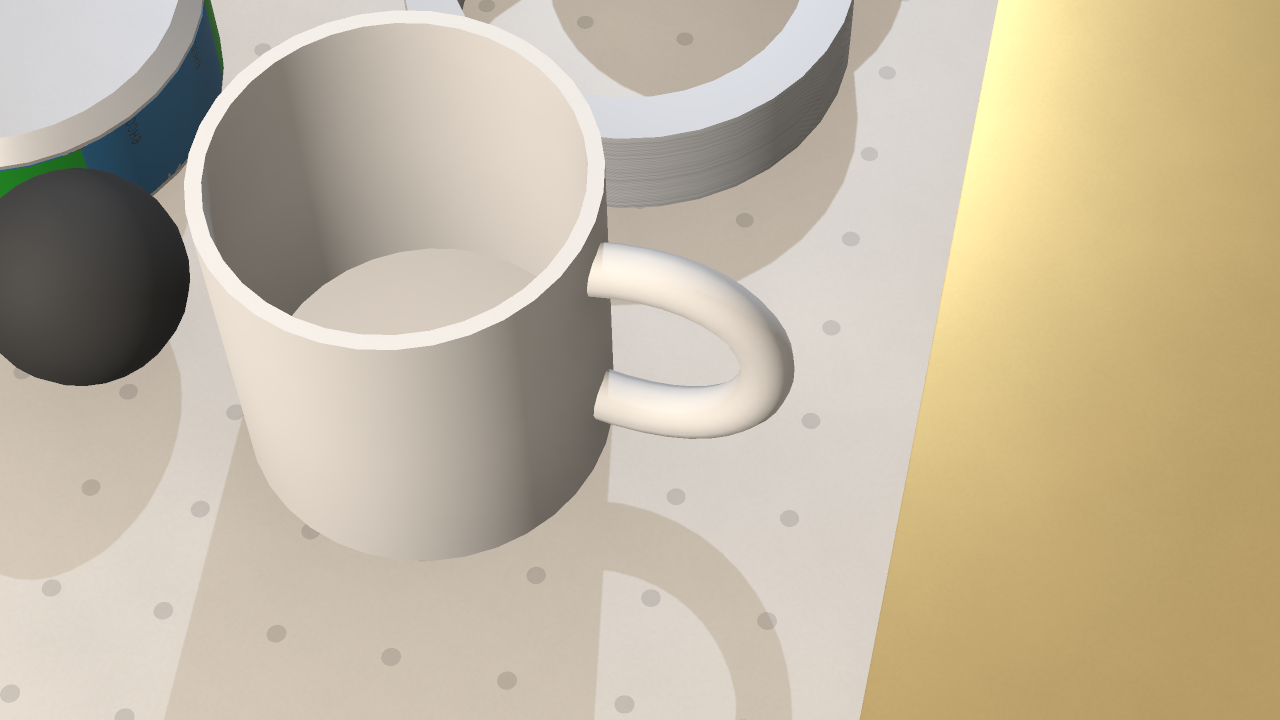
Operator: Compute the depth of the ball at x=87, y=277 in camera coordinates. Answer in centimetres.
Robot: 46 centimeters
Operator: What's the straight distance from the mug at x=428, y=232 over to the ball at x=87, y=277 in centimetres?
Robot: 7 centimeters
Operator: The mug at x=428, y=232 is how far from the camera in centimetres?
Robot: 50 centimeters
Operator: What's the camera depth reading for pixel x=470, y=468 in centimetres?
Robot: 45 centimeters
Operator: Let me know the depth of pixel x=490, y=294. Answer in centimetres.
Robot: 50 centimeters
